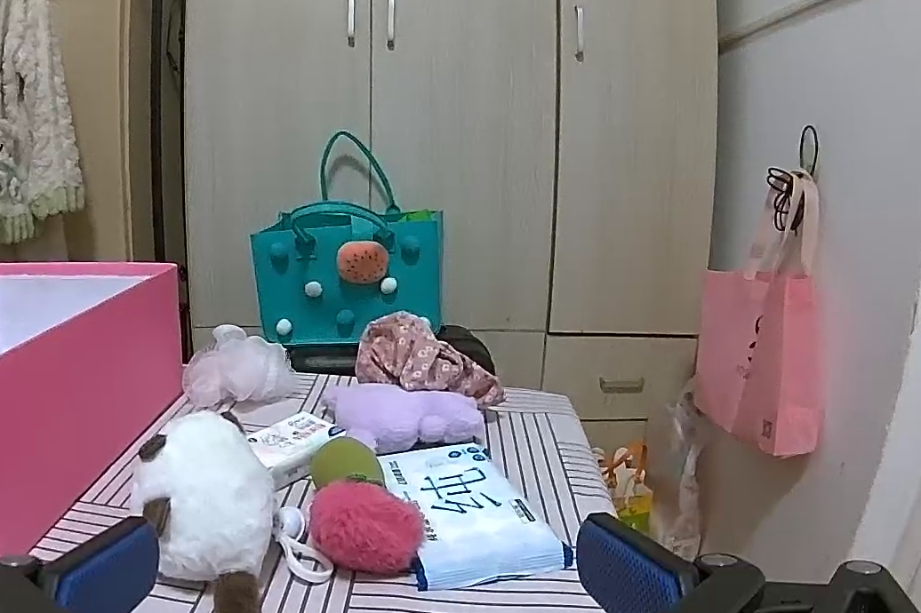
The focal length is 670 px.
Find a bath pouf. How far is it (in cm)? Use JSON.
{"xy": [242, 370], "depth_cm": 50.2}
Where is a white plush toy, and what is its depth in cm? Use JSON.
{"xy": [204, 505], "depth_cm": 28.1}
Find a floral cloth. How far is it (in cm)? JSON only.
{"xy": [420, 358], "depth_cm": 46.1}
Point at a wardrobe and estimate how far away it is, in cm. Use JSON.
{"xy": [444, 23], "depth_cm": 107.0}
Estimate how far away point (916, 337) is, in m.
0.58
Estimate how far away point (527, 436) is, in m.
0.47
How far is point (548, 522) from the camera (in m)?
0.36
